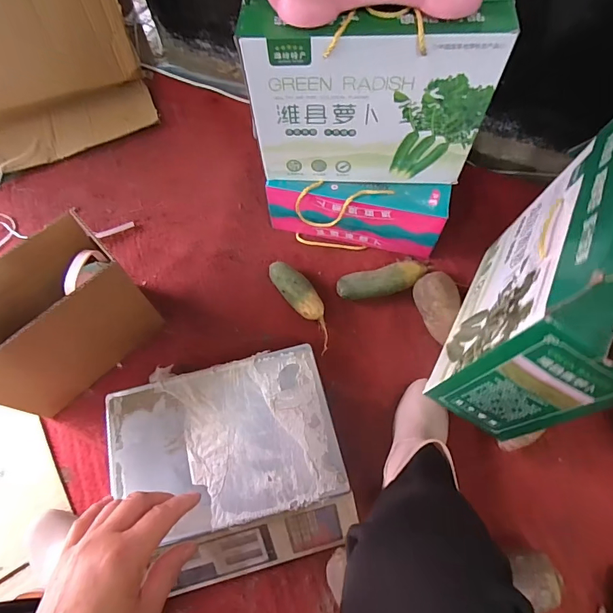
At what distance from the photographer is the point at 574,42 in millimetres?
927

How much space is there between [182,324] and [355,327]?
337mm

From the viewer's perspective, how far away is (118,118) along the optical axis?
100.9 cm

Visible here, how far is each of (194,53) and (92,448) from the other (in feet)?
3.18

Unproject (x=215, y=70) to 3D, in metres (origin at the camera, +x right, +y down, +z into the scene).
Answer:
(-0.240, -0.625, 1.082)

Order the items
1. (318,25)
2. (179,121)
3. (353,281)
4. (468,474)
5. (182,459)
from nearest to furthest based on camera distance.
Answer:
(318,25)
(182,459)
(468,474)
(353,281)
(179,121)

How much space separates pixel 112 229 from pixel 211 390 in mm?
481

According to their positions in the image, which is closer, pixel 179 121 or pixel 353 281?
pixel 353 281

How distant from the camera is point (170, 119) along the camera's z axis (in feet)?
3.43

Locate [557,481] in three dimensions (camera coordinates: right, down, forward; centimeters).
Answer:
(41.5, 28.9, 67.6)

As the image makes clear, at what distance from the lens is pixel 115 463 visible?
1.991ft

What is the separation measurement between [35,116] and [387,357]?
1051 millimetres

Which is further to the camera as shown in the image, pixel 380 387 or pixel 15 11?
pixel 15 11

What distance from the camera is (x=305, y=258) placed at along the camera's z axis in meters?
0.85

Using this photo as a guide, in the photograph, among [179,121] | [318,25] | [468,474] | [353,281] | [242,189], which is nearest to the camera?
[318,25]

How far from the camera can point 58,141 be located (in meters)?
1.00

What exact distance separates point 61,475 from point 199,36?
1011mm

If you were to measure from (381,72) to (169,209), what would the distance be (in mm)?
569

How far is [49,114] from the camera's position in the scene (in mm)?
1025

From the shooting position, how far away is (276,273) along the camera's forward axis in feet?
2.59

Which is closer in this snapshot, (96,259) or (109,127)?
(96,259)

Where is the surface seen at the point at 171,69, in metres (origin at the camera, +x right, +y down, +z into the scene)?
(-0.360, -0.632, 1.092)

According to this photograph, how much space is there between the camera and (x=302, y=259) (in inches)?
33.48
